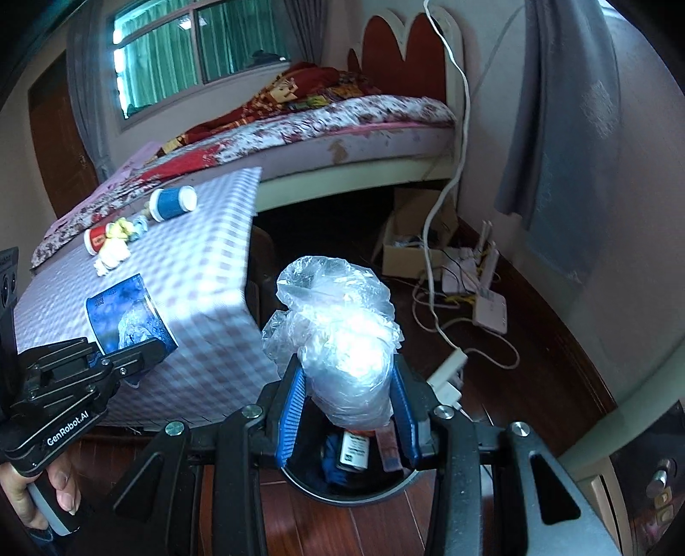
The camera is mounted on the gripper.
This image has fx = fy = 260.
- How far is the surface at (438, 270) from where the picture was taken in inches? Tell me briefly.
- The z-distance from the camera to the surface at (438, 270) is 31.7 inches.
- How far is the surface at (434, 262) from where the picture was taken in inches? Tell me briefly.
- The z-distance from the camera to the surface at (434, 262) is 31.1 inches.
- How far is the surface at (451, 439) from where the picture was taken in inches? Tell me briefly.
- The z-distance from the camera to the surface at (451, 439) is 2.5 inches.
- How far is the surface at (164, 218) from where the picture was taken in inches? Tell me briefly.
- The z-distance from the camera to the surface at (164, 218) is 16.8 inches.
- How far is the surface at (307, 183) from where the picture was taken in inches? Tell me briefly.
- The z-distance from the camera to the surface at (307, 183) is 29.9 inches.
